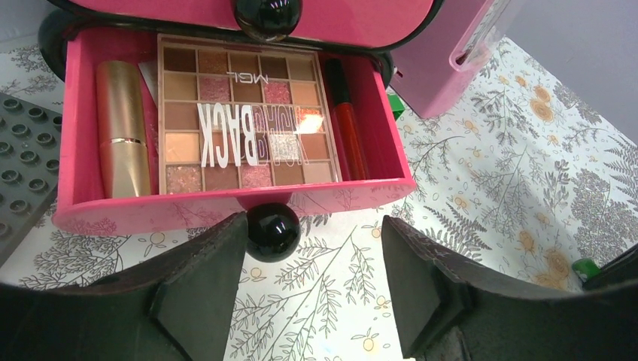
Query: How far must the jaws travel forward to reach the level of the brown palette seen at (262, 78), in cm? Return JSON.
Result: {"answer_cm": 10.2}
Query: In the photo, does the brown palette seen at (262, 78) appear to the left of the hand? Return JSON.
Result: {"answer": true}
